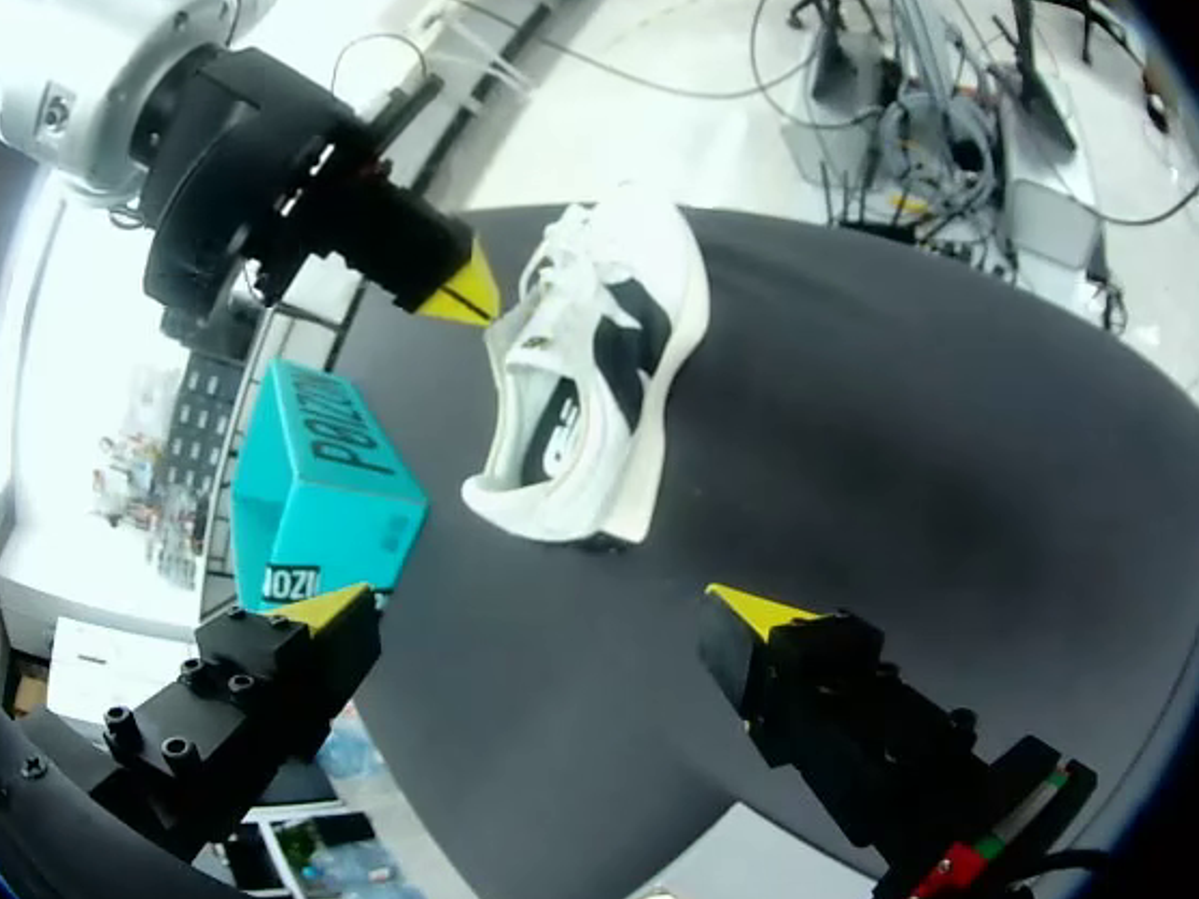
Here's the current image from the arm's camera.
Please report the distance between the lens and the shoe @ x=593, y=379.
~26.3 cm
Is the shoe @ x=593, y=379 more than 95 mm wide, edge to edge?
Yes
